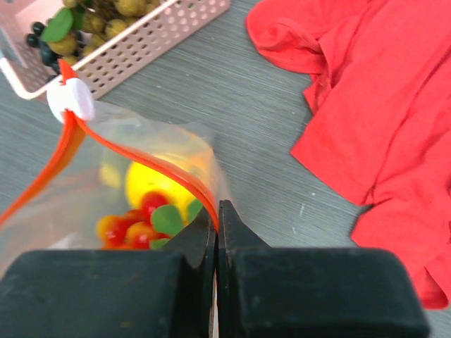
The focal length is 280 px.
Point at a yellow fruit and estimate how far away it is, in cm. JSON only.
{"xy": [66, 46], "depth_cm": 30.1}
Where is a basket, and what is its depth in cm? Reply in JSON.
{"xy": [176, 19], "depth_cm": 33.5}
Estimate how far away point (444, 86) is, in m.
0.320
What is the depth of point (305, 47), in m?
0.352
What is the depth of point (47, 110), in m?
0.388
